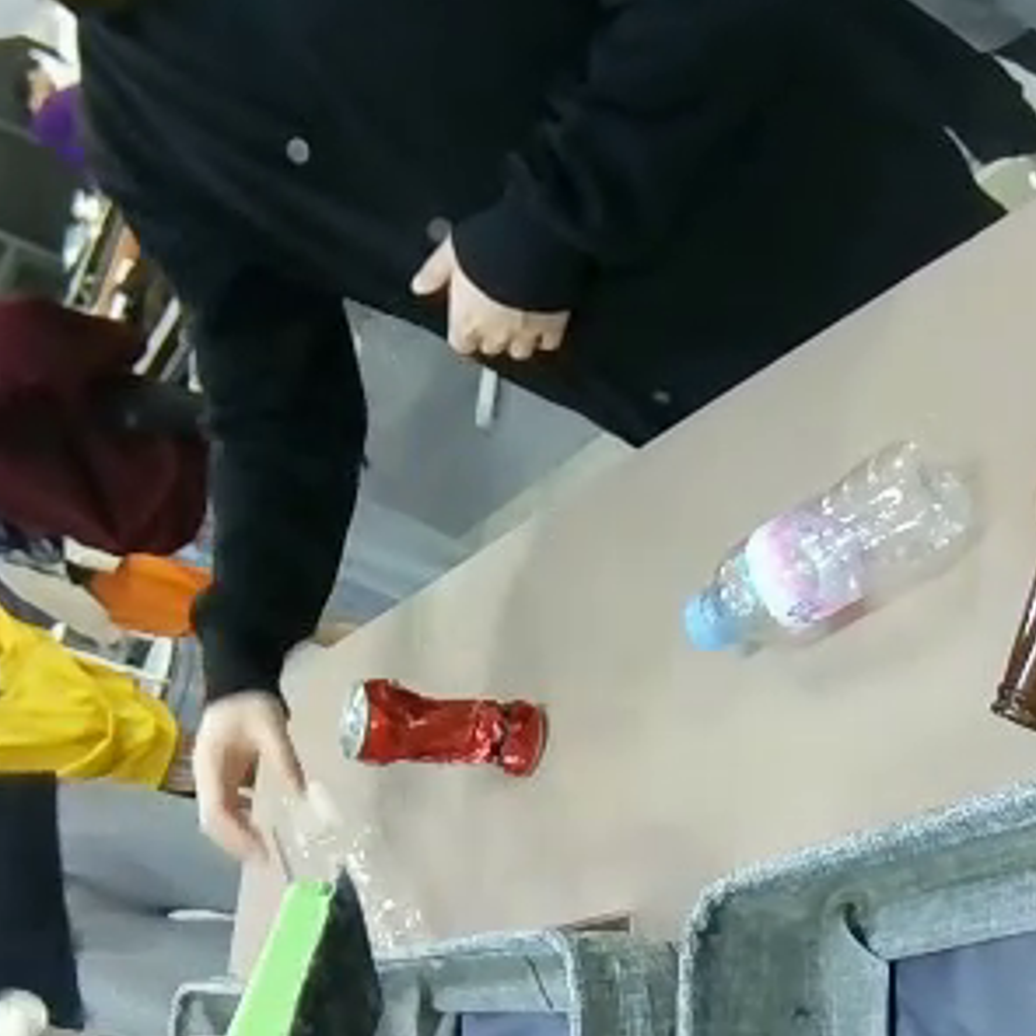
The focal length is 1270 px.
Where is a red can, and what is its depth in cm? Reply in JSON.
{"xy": [397, 722], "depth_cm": 77.2}
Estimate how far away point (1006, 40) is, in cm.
103.0
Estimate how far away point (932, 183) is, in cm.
85.6
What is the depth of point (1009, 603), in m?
0.550
